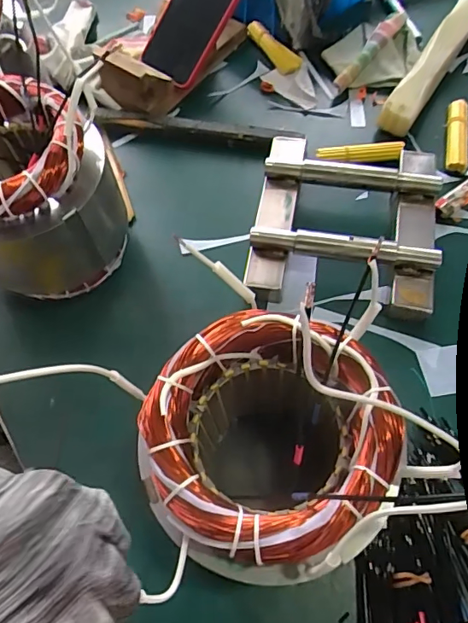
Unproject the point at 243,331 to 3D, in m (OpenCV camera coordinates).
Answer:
(0.006, 0.011, 0.279)

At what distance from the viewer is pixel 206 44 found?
57.8cm

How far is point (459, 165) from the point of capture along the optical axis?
0.54 m

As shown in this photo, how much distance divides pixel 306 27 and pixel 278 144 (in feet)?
0.73

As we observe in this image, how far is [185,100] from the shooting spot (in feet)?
2.02

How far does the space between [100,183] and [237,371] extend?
22.1 centimetres

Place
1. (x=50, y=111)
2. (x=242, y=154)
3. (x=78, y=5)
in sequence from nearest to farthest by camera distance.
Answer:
(x=50, y=111) < (x=242, y=154) < (x=78, y=5)

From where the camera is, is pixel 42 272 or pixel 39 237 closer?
pixel 39 237

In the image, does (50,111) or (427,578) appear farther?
(50,111)

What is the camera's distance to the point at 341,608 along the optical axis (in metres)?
0.36

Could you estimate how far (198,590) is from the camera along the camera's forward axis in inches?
14.87

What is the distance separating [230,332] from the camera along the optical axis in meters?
0.28

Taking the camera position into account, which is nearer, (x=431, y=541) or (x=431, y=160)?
(x=431, y=541)

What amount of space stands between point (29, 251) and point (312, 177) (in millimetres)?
289

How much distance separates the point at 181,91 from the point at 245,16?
158 millimetres

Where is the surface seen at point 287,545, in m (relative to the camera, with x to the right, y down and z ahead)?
(0.025, 0.110, 0.229)

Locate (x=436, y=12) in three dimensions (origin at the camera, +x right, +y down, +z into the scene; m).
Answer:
(0.287, -0.424, 0.691)

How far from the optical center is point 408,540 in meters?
0.37

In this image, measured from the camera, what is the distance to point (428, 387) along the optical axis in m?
0.43

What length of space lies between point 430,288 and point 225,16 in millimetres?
403

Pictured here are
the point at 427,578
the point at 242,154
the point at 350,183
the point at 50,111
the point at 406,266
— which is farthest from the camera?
the point at 242,154

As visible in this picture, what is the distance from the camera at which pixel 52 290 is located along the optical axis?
17.80 inches

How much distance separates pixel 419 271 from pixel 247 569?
317mm
